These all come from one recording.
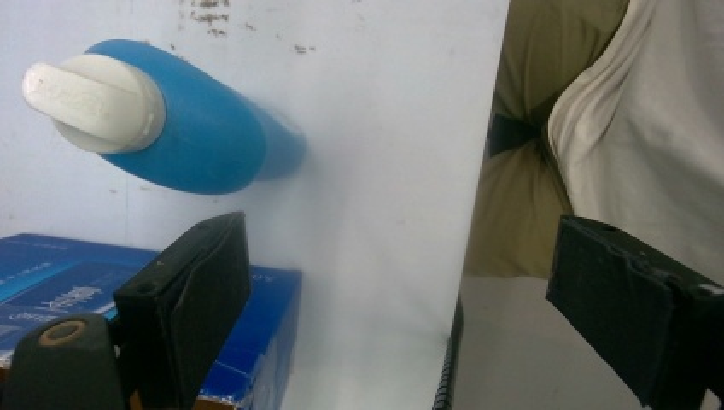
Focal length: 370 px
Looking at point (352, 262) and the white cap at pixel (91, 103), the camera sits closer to the white cap at pixel (91, 103).
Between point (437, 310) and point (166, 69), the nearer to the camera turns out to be point (166, 69).
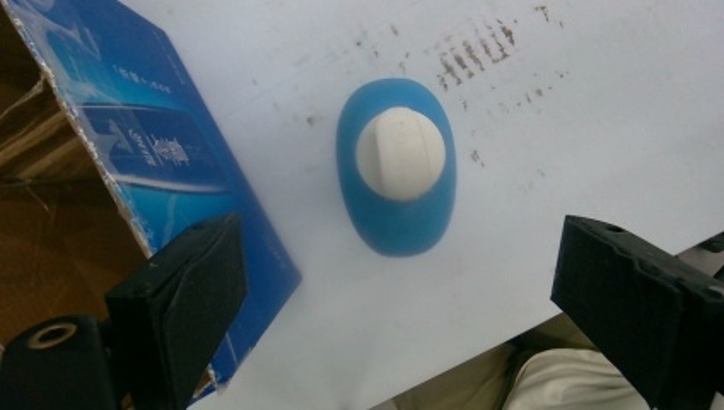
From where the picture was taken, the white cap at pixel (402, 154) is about 5.0 inches away.
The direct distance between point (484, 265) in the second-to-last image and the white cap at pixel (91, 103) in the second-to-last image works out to 17.3 inches.
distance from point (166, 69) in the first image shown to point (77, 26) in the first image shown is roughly 9.4 inches
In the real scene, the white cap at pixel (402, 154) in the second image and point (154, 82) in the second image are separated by 7.9 inches, point to point.
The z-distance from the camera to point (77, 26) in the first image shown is 11.7 inches.
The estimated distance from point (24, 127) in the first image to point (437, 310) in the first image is 15.2 inches.
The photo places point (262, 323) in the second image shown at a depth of 9.0 inches.
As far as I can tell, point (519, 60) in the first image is 16.9 inches from the camera.
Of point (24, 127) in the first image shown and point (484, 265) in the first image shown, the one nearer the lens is point (24, 127) in the first image shown.
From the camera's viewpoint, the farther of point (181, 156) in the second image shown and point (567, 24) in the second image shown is point (567, 24) in the second image shown.
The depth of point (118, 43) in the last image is 8.8 inches.
